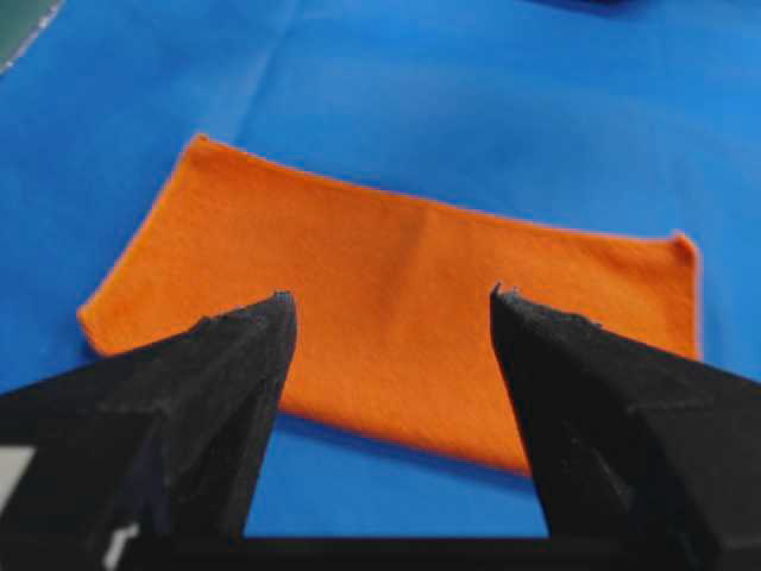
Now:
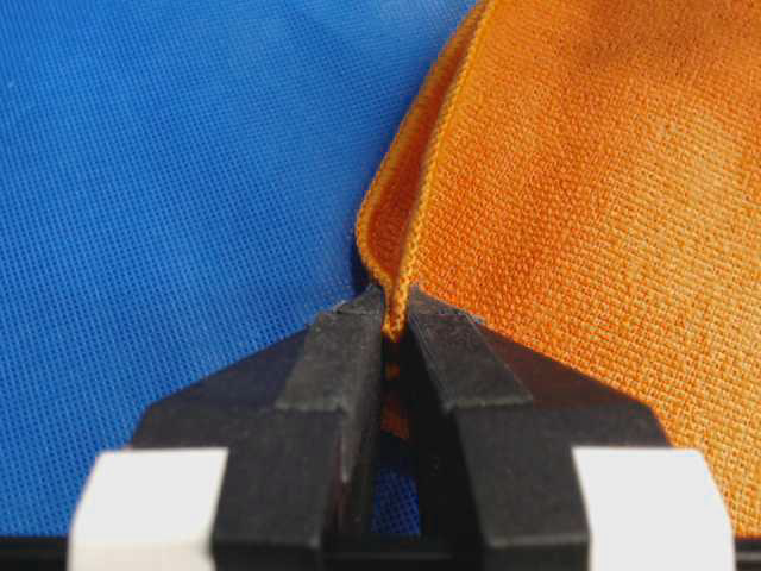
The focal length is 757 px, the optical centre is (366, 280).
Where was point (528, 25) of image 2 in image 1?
[163, 210]
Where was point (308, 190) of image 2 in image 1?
[64, 288]
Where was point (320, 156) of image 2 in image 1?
[69, 274]
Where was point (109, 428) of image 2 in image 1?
out of view
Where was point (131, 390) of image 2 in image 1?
out of view
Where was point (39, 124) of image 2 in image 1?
out of view
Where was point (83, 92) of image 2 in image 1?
out of view
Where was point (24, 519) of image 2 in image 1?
out of view
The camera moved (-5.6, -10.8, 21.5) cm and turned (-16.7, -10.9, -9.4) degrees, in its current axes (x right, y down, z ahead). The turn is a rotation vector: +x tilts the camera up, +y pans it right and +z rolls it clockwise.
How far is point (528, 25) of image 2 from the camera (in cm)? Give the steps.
Same point in image 1: (163, 210)
Lens distortion: small
Corrected for the turn = (163, 210) rotated by (16.7, 10.9, 9.4) degrees = (336, -42)
Parallax in x = 336 - 528 = -192 px
Pixels from centre = 336 - 366 = -30 px
Depth = (focal length * move right - pixels from centre * move ahead) / parallax = (757 * (-5.6) - (-30) * 21.5) / (-192) = (-4239.2 - (-645)) / (-192) = -3594.2 / (-192) = 18.7 cm
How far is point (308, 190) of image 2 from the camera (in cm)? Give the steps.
Same point in image 1: (64, 288)
Lens distortion: small
Corrected for the turn = (64, 288) rotated by (16.7, 10.9, 9.4) degrees = (232, 29)
Parallax in y = 29 - 190 = -161 px
Pixels from centre = 29 - 280 = -251 px
Depth = (focal length * move down - pixels from centre * move ahead) / parallax = (757 * (-10.8) - (-251) * 21.5) / (-161) = (-8175.6 - (-5396.5)) / (-161) = -2779.1 / (-161) = 17.3 cm
